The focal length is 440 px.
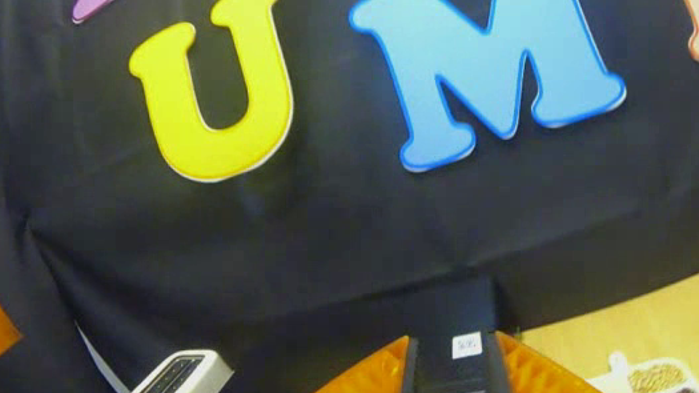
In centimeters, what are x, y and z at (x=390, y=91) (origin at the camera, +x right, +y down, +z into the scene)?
(5.4, -16.5, 57.2)

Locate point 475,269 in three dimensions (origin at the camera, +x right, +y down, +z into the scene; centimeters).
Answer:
(18.9, 12.9, 62.0)

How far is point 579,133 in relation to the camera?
20.57 inches

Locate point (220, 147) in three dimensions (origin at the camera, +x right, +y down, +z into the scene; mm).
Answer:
(-206, -83, 649)

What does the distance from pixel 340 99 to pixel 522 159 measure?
27.6cm

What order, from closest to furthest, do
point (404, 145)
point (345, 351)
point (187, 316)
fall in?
point (345, 351)
point (404, 145)
point (187, 316)

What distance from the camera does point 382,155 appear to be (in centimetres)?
60.2

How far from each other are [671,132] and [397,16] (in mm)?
446

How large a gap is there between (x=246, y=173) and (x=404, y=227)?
260 mm

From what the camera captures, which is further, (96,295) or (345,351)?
(96,295)

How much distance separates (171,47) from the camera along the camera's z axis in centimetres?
62.9

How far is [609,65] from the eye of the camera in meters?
0.48

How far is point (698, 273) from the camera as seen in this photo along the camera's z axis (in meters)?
0.53

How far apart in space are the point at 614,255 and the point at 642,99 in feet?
0.91

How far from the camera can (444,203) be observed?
0.60 meters

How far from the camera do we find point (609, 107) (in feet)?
1.64

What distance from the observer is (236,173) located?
65.4cm

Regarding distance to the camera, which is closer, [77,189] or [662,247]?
[662,247]

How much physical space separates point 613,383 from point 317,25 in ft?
2.24

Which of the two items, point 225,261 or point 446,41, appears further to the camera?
point 225,261

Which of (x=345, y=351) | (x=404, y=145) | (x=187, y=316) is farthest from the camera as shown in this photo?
(x=187, y=316)

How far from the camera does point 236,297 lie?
72.4cm

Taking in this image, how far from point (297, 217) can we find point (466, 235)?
0.850 ft
